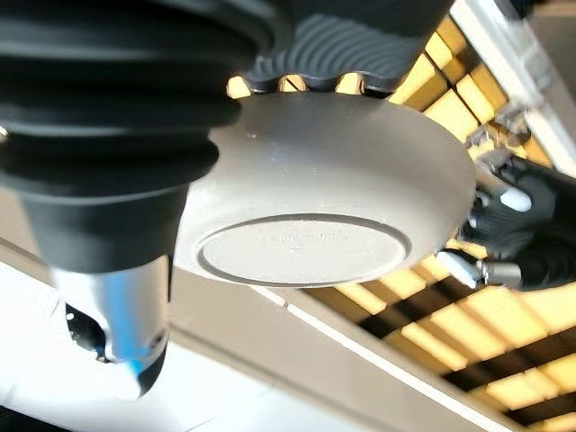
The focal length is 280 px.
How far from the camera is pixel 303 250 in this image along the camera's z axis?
14.4 centimetres

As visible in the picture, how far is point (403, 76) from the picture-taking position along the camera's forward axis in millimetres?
87

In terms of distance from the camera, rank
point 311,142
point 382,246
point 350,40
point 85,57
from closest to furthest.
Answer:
point 85,57 < point 350,40 < point 311,142 < point 382,246

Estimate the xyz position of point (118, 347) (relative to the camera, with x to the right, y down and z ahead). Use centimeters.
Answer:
(-3.9, 3.0, 7.2)

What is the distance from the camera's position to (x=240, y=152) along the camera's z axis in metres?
0.10

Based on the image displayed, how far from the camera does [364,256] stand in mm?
148

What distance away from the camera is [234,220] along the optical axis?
0.11 metres

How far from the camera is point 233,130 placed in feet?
0.33

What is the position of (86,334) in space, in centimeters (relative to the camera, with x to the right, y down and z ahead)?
(-4.4, 2.5, 6.7)

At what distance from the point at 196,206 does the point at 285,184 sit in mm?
36

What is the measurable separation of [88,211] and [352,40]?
0.232 ft

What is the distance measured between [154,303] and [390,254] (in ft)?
0.37

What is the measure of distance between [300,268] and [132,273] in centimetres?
11.9

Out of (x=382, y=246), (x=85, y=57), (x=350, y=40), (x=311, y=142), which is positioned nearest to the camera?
(x=85, y=57)

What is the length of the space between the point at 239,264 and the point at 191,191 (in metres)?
0.06

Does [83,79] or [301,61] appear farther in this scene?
[301,61]

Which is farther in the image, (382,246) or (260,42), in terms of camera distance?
(382,246)

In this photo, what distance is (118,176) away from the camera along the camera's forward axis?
0.05m

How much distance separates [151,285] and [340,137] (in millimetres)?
77

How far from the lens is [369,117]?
10.4 cm

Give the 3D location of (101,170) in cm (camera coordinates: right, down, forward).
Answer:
(-2.9, -1.0, 4.8)

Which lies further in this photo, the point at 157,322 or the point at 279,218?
the point at 279,218

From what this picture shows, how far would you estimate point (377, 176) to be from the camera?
0.332 ft
